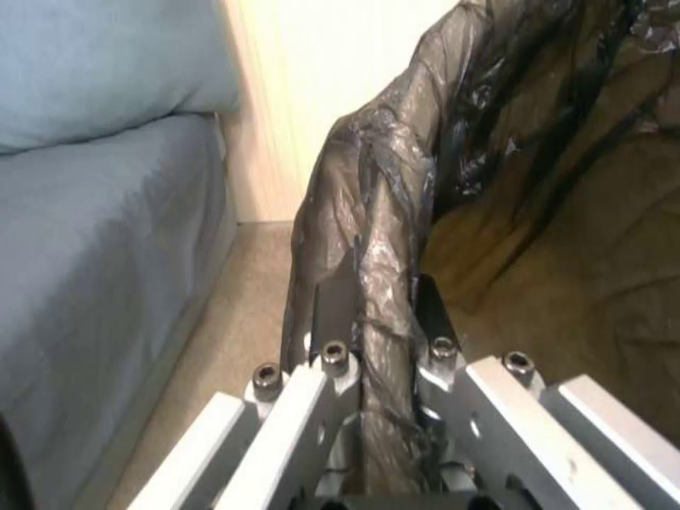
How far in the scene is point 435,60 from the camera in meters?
0.131

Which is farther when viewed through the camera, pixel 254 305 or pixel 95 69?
pixel 254 305

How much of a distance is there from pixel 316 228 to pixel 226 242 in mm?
776

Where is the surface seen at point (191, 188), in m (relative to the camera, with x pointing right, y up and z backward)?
(-0.287, 0.106, -0.685)

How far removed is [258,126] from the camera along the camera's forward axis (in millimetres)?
835

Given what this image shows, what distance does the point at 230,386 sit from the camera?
668 millimetres

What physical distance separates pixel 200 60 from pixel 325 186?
2.119 ft

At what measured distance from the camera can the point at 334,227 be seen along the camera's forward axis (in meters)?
0.141

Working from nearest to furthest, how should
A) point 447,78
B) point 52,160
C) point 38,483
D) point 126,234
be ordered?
point 447,78 < point 38,483 < point 126,234 < point 52,160

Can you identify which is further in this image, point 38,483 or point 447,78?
point 38,483

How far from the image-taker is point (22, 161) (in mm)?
641

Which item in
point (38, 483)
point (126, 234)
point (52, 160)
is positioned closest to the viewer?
point (38, 483)

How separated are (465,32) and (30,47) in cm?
75.8

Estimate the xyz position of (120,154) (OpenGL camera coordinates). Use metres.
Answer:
(-0.385, 0.140, -0.616)

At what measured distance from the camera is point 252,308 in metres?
0.789

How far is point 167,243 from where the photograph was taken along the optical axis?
61.2 cm

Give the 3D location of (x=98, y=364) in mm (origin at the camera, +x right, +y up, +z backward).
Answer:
(-321, -106, -466)

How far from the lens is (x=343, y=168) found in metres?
0.143

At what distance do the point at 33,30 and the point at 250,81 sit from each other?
372 millimetres

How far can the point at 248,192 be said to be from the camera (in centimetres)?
93.6

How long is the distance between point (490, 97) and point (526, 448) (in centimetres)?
12.4

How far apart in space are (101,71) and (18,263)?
1.033 feet
